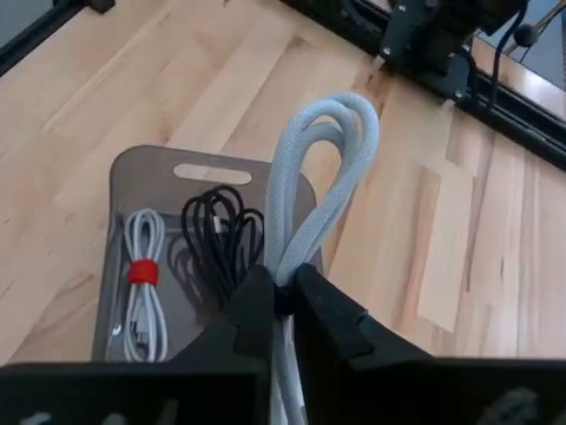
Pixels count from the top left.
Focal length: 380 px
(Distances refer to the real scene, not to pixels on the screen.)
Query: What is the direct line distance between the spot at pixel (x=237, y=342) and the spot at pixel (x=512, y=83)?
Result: Approx. 0.644 meters
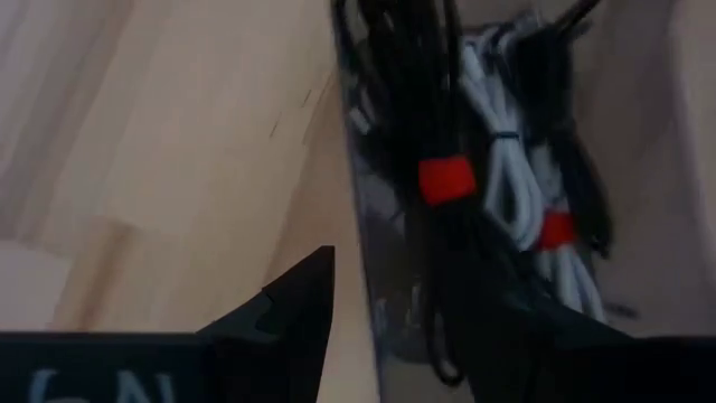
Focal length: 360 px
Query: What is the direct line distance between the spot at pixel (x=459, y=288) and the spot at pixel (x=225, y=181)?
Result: Approx. 0.137 meters
